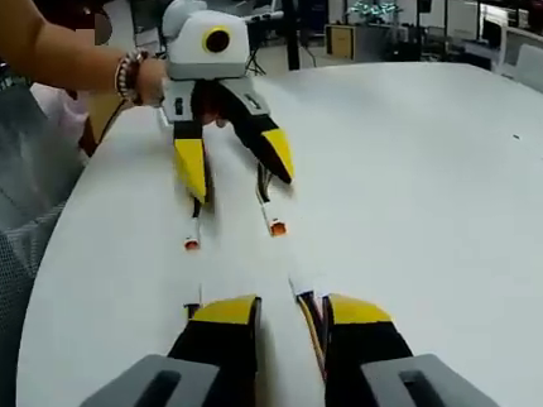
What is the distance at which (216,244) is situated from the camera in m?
0.184

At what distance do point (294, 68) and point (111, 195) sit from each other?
0.682 metres

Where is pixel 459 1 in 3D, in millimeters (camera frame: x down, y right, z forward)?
(-3468, 3284, 2779)

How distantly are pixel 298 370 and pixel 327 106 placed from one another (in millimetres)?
355

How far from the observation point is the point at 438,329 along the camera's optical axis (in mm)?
111

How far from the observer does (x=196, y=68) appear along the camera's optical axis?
0.213 metres

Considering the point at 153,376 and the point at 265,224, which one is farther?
the point at 265,224

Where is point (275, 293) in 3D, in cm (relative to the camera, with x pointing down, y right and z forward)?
(5.2, 0.2, 14.8)

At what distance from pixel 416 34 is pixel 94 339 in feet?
17.110

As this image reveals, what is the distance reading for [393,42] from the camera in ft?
12.429

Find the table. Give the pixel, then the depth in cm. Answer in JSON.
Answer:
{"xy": [477, 202], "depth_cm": 17.7}

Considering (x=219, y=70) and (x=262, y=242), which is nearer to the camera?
(x=262, y=242)

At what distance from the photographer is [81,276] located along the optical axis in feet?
0.541

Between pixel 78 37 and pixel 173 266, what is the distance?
32.3 centimetres

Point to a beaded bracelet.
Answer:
(129, 73)

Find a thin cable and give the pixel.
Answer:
[310, 326]

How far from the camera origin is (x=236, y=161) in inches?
10.72

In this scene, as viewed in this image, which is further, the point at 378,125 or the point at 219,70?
the point at 378,125

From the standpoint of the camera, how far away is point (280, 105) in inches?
15.79

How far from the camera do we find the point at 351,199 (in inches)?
8.09
